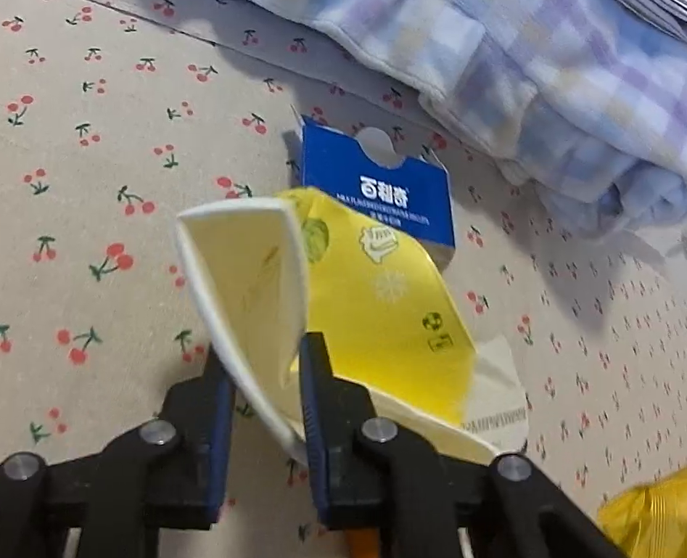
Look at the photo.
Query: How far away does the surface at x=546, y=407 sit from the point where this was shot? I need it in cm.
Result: 25.2
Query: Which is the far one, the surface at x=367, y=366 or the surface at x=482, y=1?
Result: surface at x=482, y=1
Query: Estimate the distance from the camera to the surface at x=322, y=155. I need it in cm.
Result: 20.2
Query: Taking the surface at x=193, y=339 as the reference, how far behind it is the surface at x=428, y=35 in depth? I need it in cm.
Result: 3.6
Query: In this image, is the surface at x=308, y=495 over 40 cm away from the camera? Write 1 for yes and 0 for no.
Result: 0
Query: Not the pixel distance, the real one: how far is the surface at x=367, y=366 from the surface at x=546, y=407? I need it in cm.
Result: 17.5
